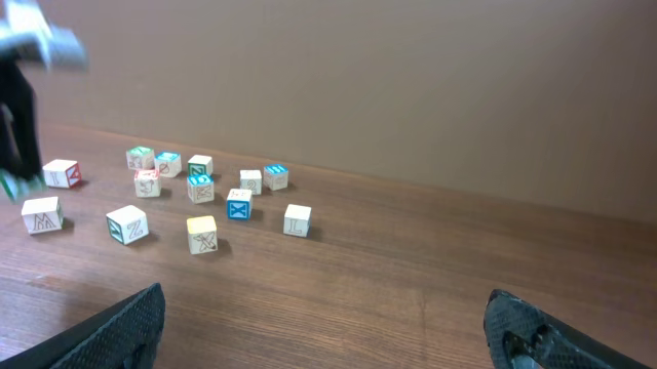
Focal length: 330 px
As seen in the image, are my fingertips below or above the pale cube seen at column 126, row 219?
In the image, the fingertips are below the pale cube seen at column 126, row 219.
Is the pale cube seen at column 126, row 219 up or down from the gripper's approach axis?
In gripper coordinates, pointing straight at the pale cube seen at column 126, row 219 requires the gripper to move down.
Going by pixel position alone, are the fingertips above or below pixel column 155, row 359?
In the image, the fingertips are above pixel column 155, row 359.
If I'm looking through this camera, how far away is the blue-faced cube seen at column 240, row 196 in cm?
From the lens, the blue-faced cube seen at column 240, row 196 is about 44.8 centimeters away.
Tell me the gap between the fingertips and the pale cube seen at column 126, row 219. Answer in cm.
The gap from the gripper tips to the pale cube seen at column 126, row 219 is around 35.4 centimeters.
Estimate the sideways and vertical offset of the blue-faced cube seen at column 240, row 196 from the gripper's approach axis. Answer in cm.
In the tool frame, pointing the fingers straight at the blue-faced cube seen at column 240, row 196 calls for a shift of 11.6 centimeters left and 13.1 centimeters down.
